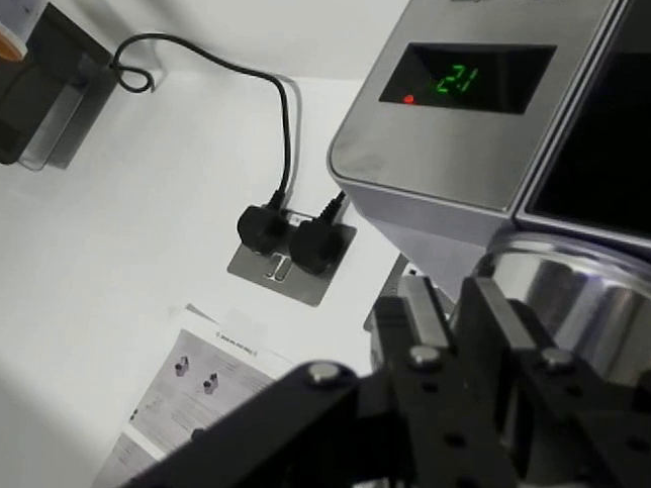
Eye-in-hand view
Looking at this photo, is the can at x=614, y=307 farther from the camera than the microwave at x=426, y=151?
Nope.
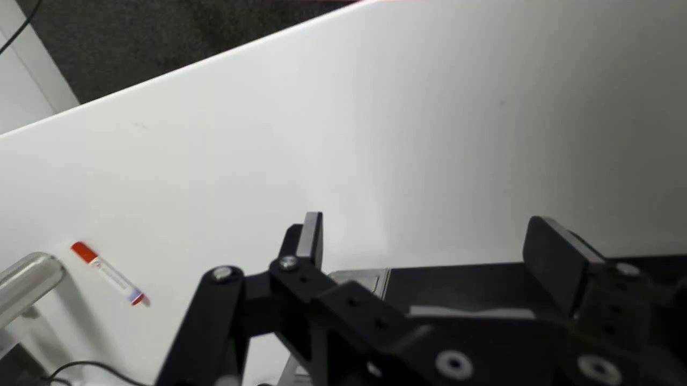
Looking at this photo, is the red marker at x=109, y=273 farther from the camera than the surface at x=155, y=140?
Yep.
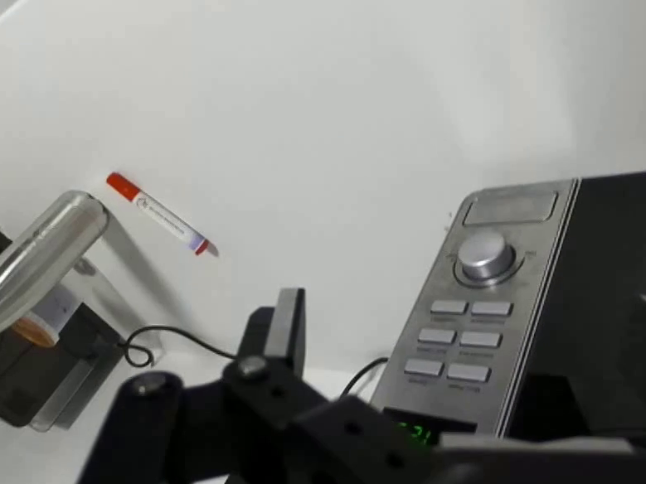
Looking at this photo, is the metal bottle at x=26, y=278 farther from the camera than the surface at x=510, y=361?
Yep.
